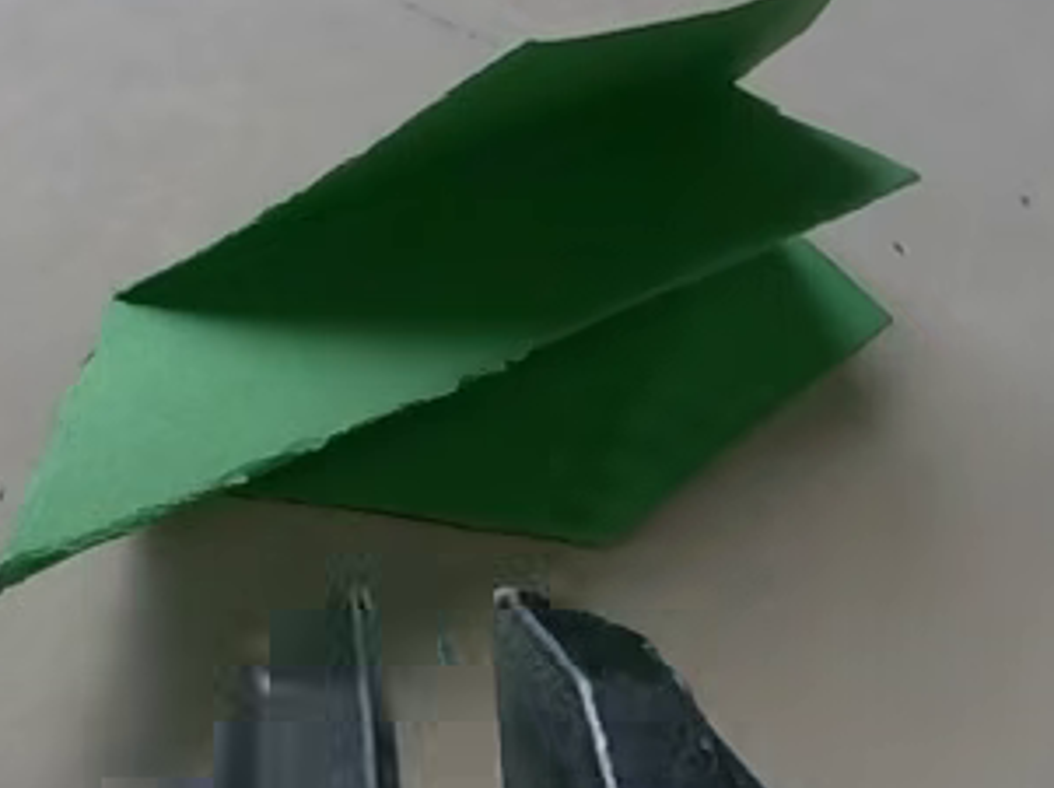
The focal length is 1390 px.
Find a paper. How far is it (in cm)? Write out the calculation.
Pixel: (502, 330)
Edge pixels: (370, 149), (612, 539)
Apparent size = sqrt((612 - 370)^2 + (539 - 149)^2) = 459 px
True size: about 6.0 cm
Depth = focal length * true size / apparent size = 1390 * 6.0 / 459 = 18.2 cm
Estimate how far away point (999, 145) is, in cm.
24.6
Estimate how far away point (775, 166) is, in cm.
19.9
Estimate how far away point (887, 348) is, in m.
0.212
